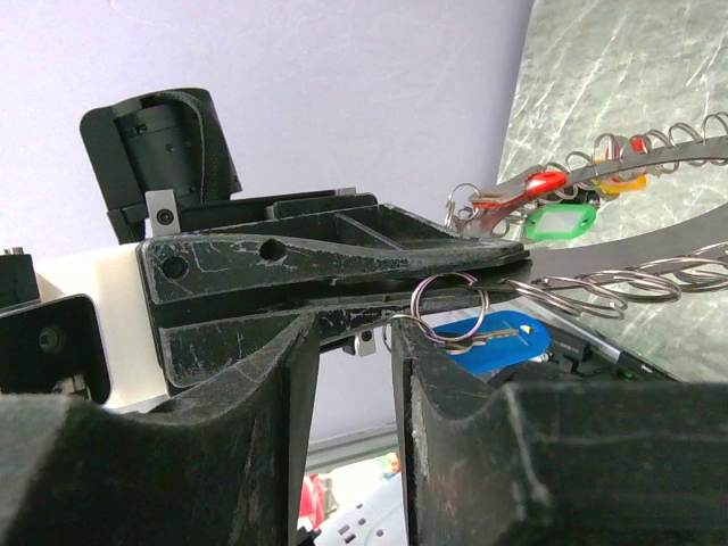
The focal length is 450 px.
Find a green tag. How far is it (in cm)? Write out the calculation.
Location: (554, 221)
Endpoints: (525, 223), (593, 220)
Apparent size = √((593 - 525)² + (223 - 220)²) = 68 px
Real size ≈ 3.4 cm
Depth = focal length · real size / apparent size = 450 · 3.4 / 68 = 22.5 cm
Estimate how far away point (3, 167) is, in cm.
42.0
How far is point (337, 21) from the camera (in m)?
0.49
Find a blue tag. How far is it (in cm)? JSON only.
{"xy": [498, 353], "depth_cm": 13.6}
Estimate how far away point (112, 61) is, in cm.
42.1
